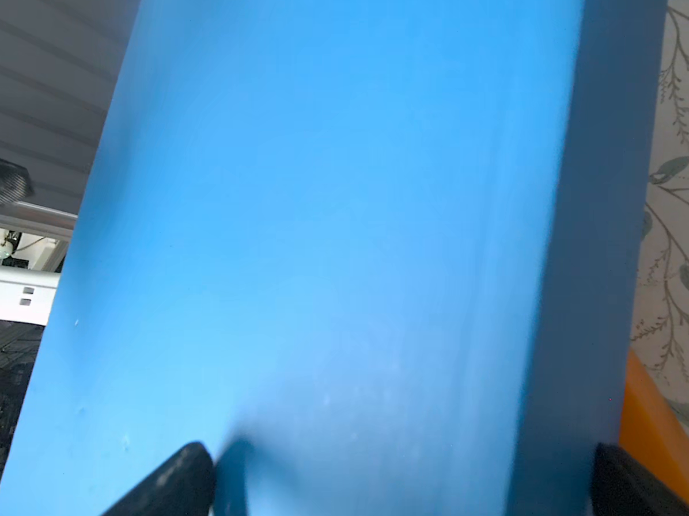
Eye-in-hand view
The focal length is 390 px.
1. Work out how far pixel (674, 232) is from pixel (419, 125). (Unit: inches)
9.7 in.
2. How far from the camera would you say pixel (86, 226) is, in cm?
21.1 cm.
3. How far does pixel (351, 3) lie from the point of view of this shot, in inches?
3.5 in.
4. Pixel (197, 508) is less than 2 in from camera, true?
No.
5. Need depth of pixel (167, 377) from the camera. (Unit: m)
0.126 m.
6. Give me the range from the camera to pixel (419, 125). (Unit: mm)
67 mm.
